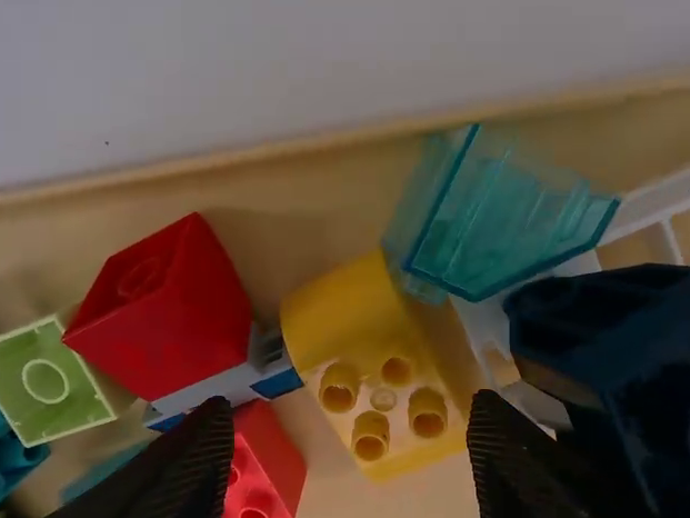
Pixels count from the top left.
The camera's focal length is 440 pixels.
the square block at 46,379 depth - 4.7 inches
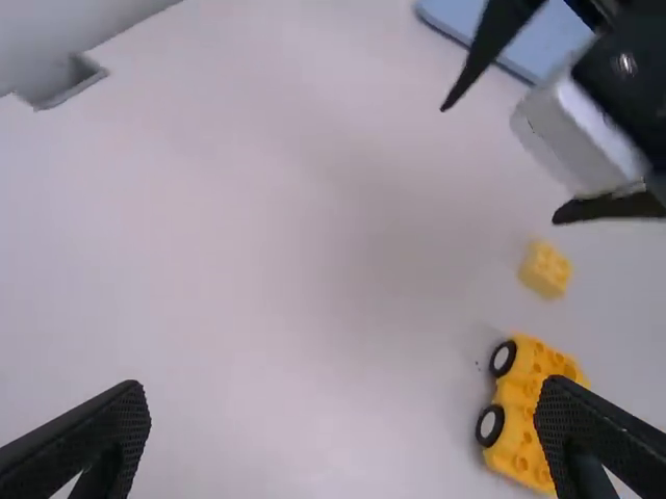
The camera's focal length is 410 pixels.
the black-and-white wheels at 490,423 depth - 10.2 inches
